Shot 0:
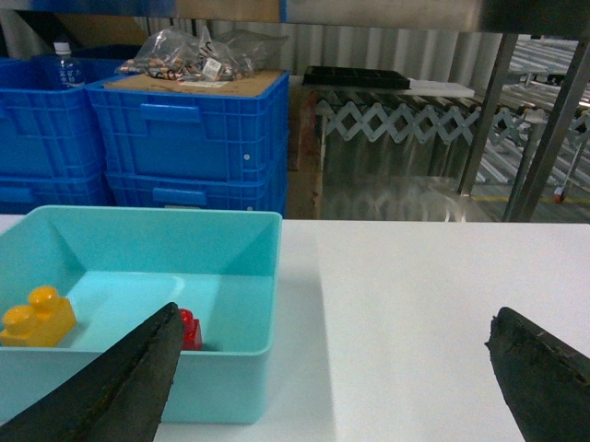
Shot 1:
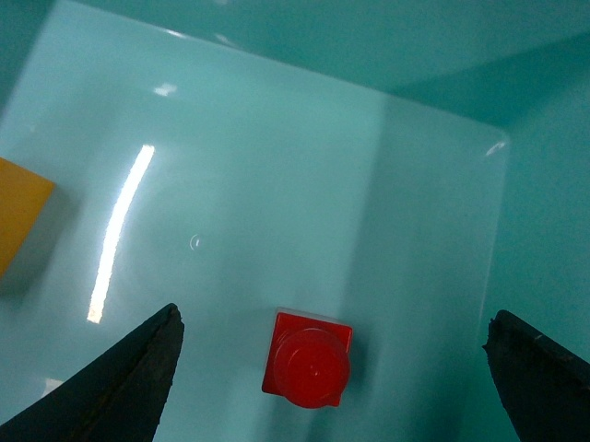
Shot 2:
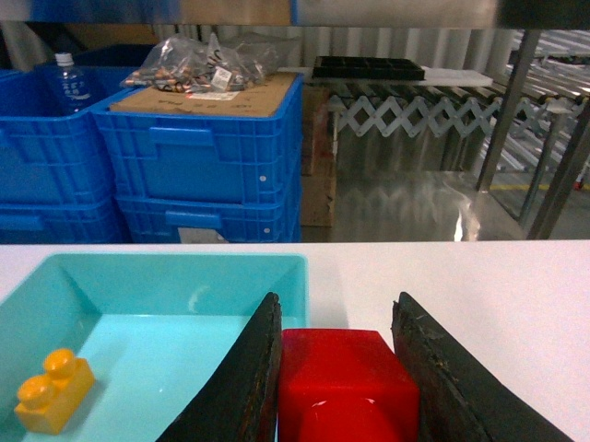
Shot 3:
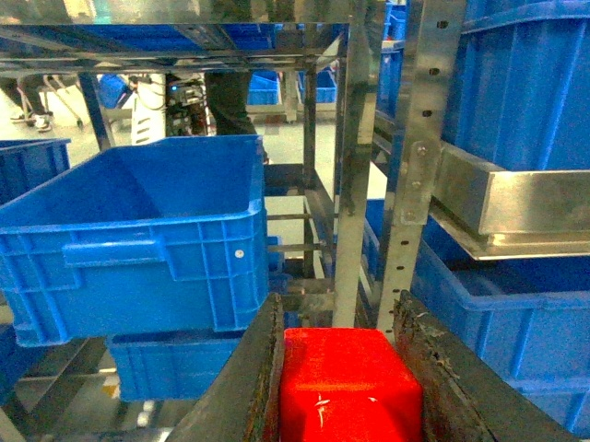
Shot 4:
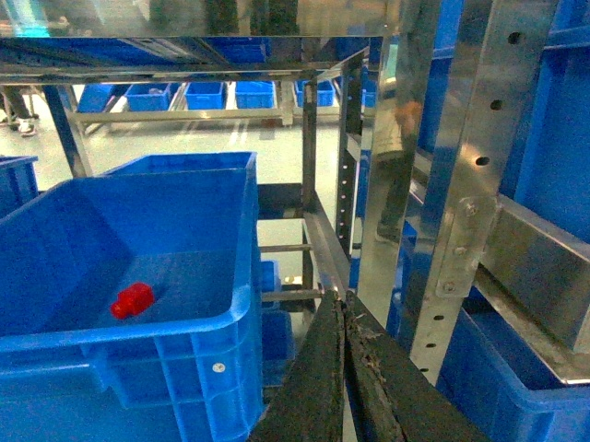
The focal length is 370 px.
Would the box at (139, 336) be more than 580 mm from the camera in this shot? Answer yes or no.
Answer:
No
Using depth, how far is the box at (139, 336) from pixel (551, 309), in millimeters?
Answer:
About 321 mm
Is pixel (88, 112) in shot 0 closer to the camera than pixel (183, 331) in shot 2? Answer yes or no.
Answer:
No
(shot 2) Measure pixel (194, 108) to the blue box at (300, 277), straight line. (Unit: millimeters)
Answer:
About 408 mm
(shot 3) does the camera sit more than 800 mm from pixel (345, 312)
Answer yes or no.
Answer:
No
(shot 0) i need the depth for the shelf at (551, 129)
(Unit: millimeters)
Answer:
About 971 mm
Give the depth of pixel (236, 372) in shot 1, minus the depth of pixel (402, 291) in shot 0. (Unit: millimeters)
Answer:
-338 mm
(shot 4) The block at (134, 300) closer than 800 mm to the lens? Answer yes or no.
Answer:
Yes
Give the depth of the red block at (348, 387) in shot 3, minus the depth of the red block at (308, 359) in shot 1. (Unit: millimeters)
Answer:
-48 mm
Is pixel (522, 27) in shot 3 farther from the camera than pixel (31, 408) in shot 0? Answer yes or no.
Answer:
Yes
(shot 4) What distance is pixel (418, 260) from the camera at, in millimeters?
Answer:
About 429 mm
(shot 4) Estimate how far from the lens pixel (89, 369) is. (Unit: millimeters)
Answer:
About 259 mm
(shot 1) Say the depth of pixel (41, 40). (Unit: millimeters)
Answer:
About 200 mm
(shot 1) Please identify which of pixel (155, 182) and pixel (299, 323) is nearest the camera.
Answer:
Pixel (299, 323)
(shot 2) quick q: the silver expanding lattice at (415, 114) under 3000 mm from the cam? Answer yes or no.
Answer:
Yes
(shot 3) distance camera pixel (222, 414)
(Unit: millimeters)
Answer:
About 61 mm
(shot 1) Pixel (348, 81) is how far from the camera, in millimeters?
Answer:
About 205 mm
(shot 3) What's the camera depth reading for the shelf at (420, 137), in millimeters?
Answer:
About 483 mm
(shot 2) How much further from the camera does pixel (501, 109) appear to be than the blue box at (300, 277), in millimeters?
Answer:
About 812 mm
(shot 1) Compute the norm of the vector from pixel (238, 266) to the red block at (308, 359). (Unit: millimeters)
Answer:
About 77 mm
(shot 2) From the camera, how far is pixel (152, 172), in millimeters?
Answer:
About 653 mm
